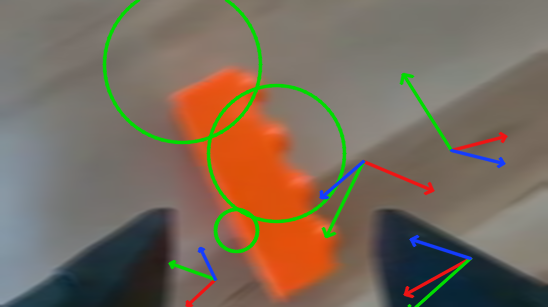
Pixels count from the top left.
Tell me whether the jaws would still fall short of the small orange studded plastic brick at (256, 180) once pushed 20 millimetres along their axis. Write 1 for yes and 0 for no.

1

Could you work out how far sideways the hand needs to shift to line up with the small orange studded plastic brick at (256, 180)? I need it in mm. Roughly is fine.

Left: 4 millimetres

